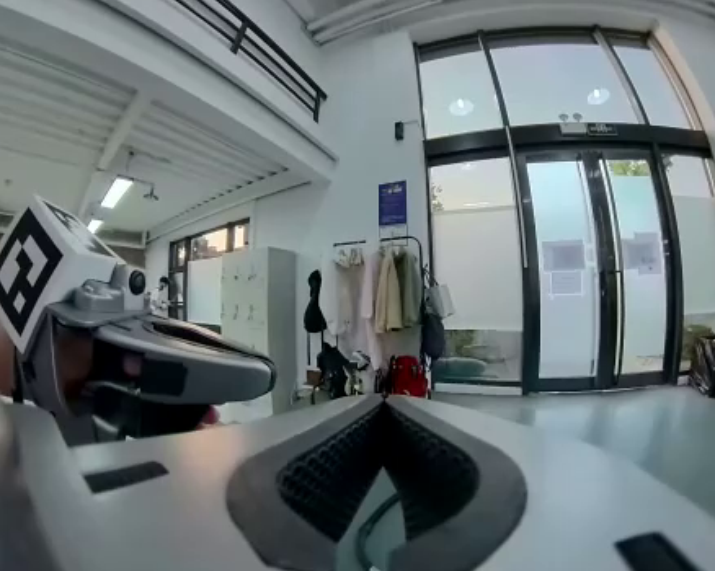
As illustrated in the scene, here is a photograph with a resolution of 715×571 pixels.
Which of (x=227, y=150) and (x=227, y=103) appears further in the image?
(x=227, y=150)

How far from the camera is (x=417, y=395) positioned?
192.0 centimetres

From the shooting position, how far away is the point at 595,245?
5.665ft

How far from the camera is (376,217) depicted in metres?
2.464

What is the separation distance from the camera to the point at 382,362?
6.901 ft

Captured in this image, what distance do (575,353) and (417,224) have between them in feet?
6.652

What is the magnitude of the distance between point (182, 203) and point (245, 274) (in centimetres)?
255.6

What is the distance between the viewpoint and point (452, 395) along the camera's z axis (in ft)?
7.396

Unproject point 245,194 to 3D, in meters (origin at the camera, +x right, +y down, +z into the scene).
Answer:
(-1.650, -1.305, 3.374)

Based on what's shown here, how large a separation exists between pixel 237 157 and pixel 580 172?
3802 millimetres

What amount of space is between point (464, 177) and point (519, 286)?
128.7 cm

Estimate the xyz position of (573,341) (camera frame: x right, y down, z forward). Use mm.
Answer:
(2059, 566, 1838)

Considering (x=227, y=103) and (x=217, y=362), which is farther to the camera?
(x=227, y=103)

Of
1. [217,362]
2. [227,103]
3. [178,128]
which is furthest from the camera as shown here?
[178,128]

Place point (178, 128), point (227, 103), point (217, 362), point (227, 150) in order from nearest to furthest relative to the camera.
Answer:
1. point (217, 362)
2. point (227, 103)
3. point (178, 128)
4. point (227, 150)

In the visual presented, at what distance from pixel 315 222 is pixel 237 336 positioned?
5.359 feet

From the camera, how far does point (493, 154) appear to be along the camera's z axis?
2.178m

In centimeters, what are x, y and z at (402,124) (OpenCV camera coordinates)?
(45.0, -171.6, 231.6)

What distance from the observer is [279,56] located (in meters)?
2.172

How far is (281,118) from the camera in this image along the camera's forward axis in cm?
206.2

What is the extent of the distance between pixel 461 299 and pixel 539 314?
0.792 metres

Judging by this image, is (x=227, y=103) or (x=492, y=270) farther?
(x=492, y=270)

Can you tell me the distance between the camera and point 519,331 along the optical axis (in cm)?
209.6
